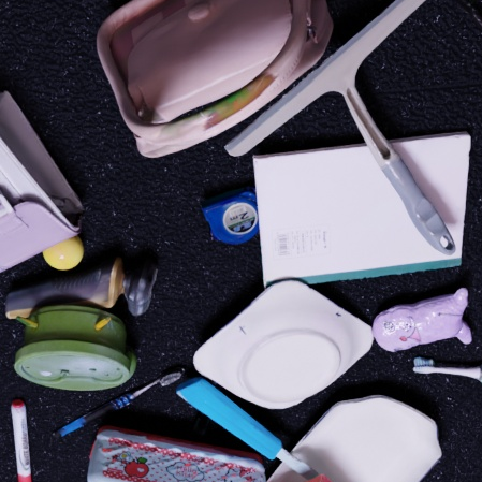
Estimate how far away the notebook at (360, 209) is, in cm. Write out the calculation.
Edge pixels: (258, 222), (467, 199)
True size across the line of sight ≈ 20.8 cm
Apparent size = √((467 - 258)² + (222 - 199)²) = 210 px
Focal length ≈ 990 px
Distance from the camera = focal length × true size / apparent size = 990 × 20.8 / 210 = 98.1 cm
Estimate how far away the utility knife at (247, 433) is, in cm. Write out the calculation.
Edge pixels: (186, 380), (307, 478)
True size across the line of sight ≈ 17.8 cm
Apparent size = √((307 - 186)² + (478 - 380)²) = 156 px
Distance from the camera = focal length × true size / apparent size = 990 × 17.8 / 156 = 113.0 cm
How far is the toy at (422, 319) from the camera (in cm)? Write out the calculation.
Edge pixels: (372, 326), (462, 315)
True size across the line of sight ≈ 9.8 cm
Apparent size = √((462 - 372)² + (326 - 315)²) = 91 px
Distance from the camera = focal length × true size / apparent size = 990 × 9.8 / 91 = 106.6 cm
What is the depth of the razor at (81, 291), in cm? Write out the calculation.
Edge pixels: (7, 294), (152, 291)
True size across the line of sight ≈ 14.9 cm
Apparent size = √((152 - 7)² + (294 - 291)²) = 145 px
Distance from the camera = focal length × true size / apparent size = 990 × 14.9 / 145 = 101.7 cm
